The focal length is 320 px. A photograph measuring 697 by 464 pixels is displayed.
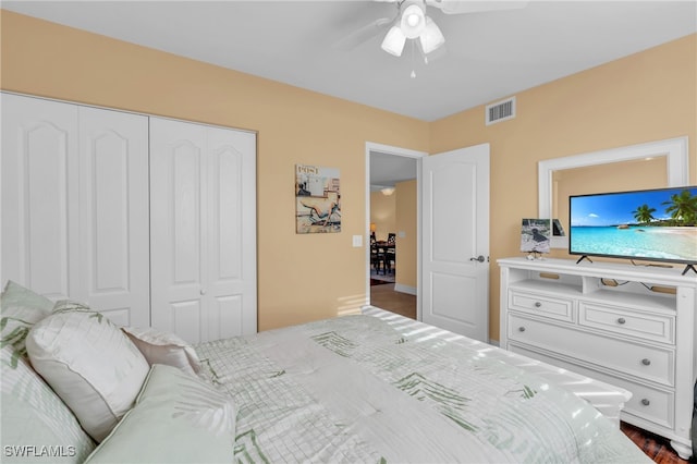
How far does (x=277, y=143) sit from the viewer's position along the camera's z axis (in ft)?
9.61

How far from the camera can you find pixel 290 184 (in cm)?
299

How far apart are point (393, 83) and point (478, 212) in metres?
1.55

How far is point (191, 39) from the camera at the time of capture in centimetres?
227

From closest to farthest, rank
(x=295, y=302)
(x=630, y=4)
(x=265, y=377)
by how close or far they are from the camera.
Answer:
(x=265, y=377)
(x=630, y=4)
(x=295, y=302)

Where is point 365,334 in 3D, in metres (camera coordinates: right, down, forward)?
(0.09, 0.58, 1.81)

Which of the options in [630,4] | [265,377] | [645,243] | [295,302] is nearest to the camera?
[265,377]

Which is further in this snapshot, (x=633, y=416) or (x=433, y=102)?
(x=433, y=102)

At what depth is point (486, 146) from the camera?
129 inches

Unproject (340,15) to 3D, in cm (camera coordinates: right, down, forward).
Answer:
(-5, -134, 201)

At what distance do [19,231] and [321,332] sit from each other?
76.6 inches

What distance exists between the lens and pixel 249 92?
9.18ft

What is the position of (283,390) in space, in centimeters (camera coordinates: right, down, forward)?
(-24, 60, 122)

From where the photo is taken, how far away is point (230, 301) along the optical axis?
2.71 metres

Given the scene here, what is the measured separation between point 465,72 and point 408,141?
119cm

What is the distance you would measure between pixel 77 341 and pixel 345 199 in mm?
2699

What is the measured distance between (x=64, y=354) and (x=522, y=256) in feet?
10.9

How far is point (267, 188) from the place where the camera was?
287cm

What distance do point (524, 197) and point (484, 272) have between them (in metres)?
0.83

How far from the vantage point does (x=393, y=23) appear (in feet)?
6.43

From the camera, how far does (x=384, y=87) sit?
3.04 metres

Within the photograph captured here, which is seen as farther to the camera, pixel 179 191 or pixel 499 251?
pixel 499 251

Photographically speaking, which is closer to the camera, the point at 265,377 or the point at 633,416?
the point at 265,377
